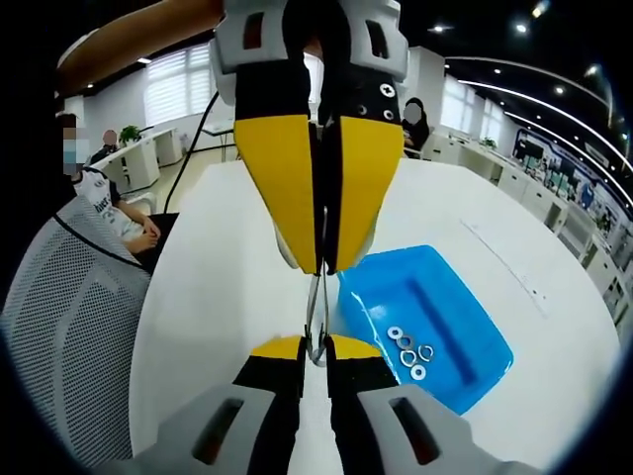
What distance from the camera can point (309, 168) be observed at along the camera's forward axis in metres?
0.053

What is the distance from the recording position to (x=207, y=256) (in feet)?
0.851

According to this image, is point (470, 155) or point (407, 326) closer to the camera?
point (407, 326)

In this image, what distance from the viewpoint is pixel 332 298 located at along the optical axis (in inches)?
8.74

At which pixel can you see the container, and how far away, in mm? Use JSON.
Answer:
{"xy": [475, 332], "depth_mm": 147}

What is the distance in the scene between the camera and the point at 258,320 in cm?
19.3

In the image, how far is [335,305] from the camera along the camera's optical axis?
21.5cm

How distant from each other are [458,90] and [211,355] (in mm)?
5880

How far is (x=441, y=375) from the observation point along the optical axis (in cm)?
14.3

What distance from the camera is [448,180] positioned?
602mm

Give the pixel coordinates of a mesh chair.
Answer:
[69,298]

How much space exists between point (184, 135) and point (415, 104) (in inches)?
164.55

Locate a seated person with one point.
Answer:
(104,212)

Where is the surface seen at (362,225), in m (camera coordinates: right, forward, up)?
(0.013, 0.059, 0.005)

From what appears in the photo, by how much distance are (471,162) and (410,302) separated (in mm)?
3232

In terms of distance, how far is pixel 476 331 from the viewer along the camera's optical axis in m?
0.146

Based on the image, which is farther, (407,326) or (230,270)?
(230,270)

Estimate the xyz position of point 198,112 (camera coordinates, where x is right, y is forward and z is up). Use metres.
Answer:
(-2.440, 3.126, 2.623)

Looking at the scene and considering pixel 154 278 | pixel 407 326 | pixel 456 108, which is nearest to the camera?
pixel 407 326

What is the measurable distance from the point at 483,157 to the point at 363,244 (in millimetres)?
3557
